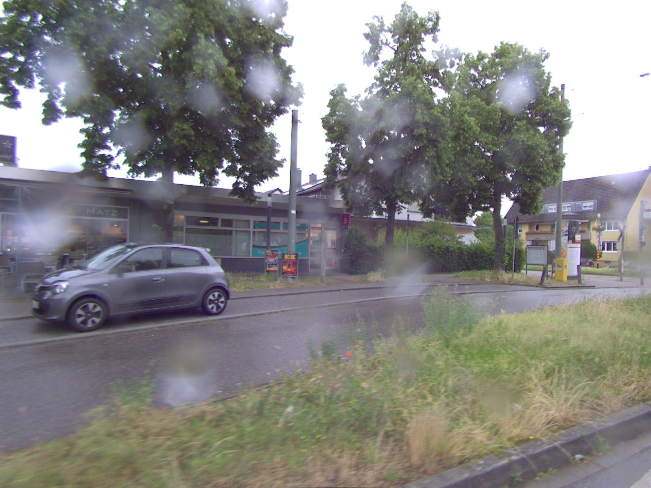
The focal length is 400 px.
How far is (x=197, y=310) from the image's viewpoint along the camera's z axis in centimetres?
904

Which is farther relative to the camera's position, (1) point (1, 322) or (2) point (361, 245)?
(2) point (361, 245)

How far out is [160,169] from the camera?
44.2ft

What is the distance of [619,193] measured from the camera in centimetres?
5382

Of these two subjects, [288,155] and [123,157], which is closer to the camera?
[123,157]

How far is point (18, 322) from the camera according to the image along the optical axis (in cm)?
751

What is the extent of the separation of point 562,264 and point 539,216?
143 feet

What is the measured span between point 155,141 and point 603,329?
1273cm

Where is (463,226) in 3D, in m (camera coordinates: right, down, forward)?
(11.75, -1.41, 33.75)

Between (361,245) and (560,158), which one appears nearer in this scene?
(560,158)

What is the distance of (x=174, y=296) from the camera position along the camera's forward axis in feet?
26.9

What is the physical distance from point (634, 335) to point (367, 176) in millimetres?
13150

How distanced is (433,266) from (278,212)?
10781 mm

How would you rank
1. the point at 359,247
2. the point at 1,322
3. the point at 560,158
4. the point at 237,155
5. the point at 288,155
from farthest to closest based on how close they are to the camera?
the point at 359,247
the point at 560,158
the point at 288,155
the point at 237,155
the point at 1,322

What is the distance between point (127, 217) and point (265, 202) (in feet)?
20.6

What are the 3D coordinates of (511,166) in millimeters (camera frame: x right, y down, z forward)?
(8875, -3564, 18756)

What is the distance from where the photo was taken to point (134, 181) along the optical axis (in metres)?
17.0

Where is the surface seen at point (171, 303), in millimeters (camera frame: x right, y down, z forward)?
(-3149, 1180, 8339)

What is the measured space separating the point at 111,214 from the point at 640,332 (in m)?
18.9

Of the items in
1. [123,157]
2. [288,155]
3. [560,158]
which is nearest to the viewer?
[123,157]

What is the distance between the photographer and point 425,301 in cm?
507

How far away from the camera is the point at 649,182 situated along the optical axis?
55.0 metres

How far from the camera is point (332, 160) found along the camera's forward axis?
18.9 m
